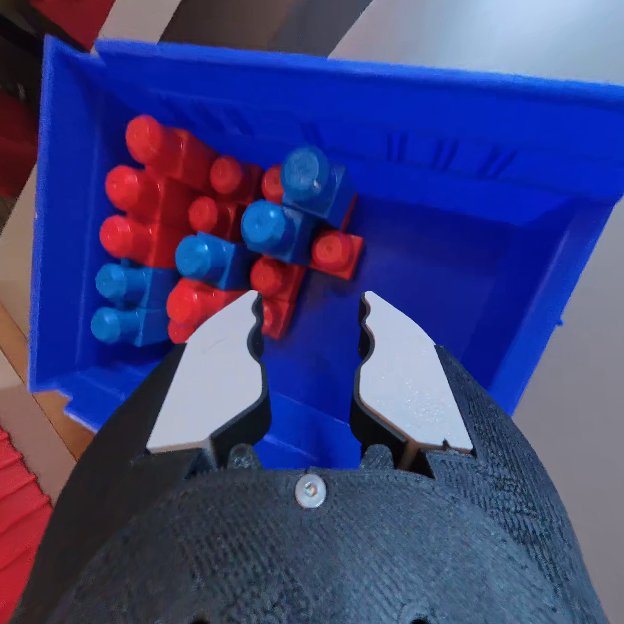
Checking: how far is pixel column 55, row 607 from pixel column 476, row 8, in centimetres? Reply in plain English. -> Pixel column 476, row 8 lies at a distance from pixel column 55, row 607 of about 30.4 centimeters.
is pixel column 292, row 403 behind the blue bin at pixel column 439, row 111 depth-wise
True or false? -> True
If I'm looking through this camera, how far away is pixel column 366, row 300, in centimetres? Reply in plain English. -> Looking through the camera, pixel column 366, row 300 is about 11.7 centimeters away.
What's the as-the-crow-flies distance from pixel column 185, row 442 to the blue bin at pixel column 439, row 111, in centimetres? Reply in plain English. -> From pixel column 185, row 442 to the blue bin at pixel column 439, row 111 it is 14.3 centimeters.
